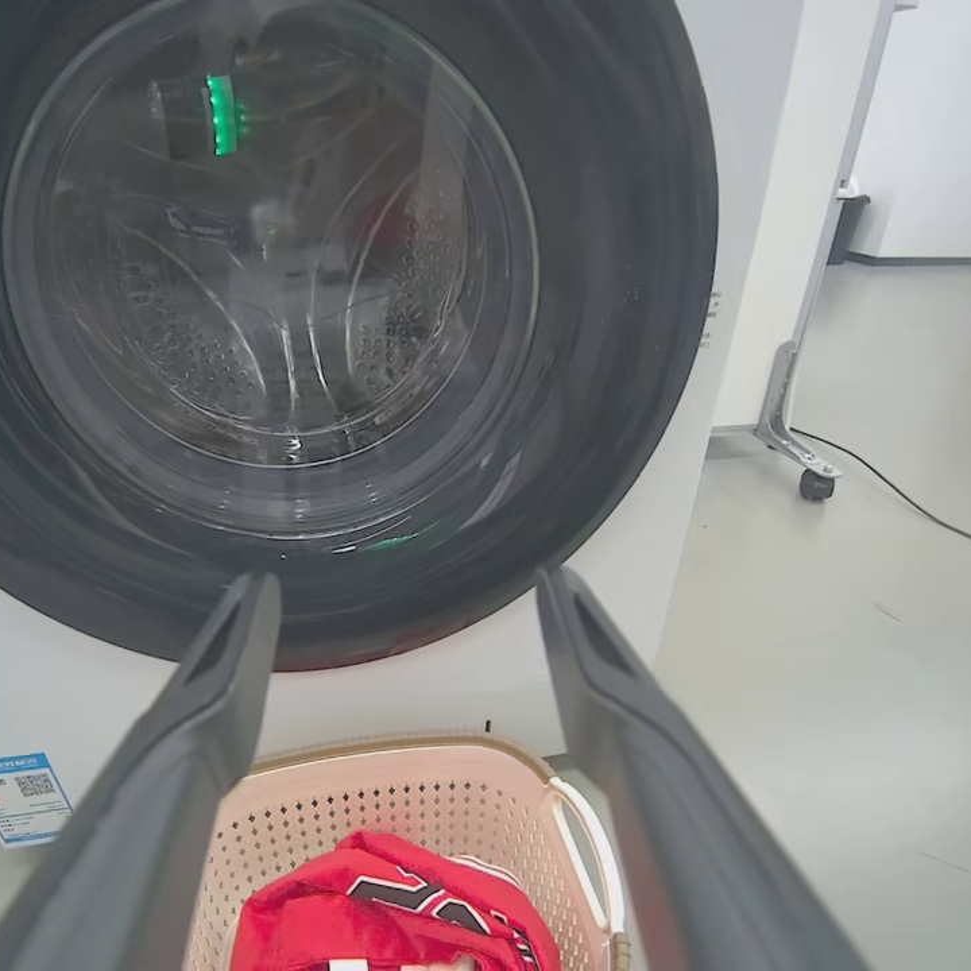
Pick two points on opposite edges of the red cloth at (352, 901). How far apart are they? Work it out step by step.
Real span ≈ 18.8 cm
Endpoints: (247, 901), (529, 901)
Apparent span = 529 - 247 = 282 px
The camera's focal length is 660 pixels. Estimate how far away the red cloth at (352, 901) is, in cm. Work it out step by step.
Distance = focal length × real span / apparent span = 660 × 18.8 / 282 = 44.0 cm
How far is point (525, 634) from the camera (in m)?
0.524
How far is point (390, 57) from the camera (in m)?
0.336
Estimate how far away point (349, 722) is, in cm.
53.7
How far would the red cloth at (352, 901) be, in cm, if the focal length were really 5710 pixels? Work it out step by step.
Distance = focal length × real span / apparent span = 5710 × 18.8 / 282 = 380.7 cm
